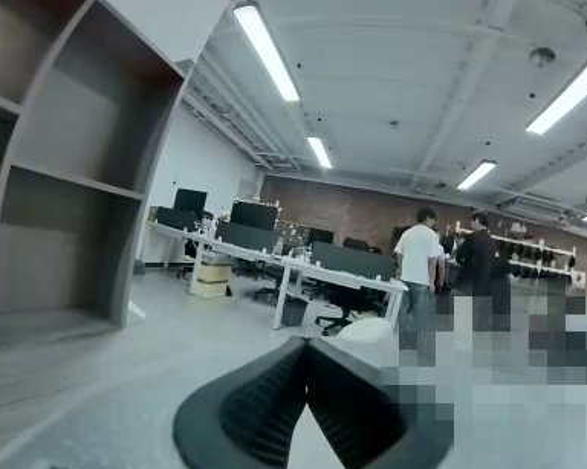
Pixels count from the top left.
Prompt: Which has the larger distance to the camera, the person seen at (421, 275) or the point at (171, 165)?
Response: point at (171, 165)

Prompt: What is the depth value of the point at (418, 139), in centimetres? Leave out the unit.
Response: 315

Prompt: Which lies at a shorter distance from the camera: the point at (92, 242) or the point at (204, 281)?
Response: point at (92, 242)

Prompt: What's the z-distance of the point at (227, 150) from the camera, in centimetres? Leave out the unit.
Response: 454

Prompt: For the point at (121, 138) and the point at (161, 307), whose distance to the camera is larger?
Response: point at (161, 307)

